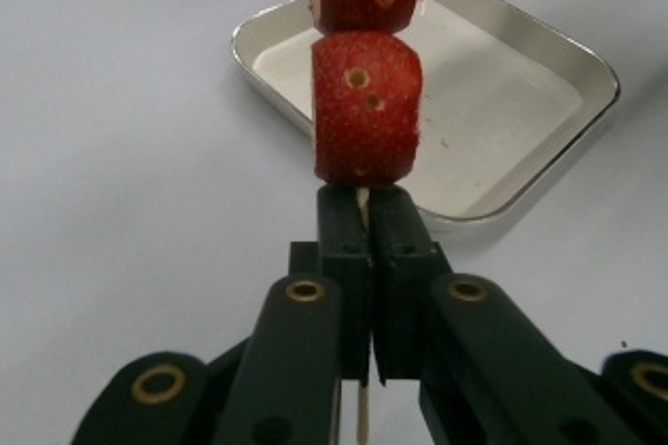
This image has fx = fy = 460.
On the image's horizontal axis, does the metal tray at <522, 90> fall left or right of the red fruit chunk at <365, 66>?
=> right
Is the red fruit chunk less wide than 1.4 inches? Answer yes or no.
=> yes
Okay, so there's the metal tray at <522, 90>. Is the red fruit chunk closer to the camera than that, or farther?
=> closer
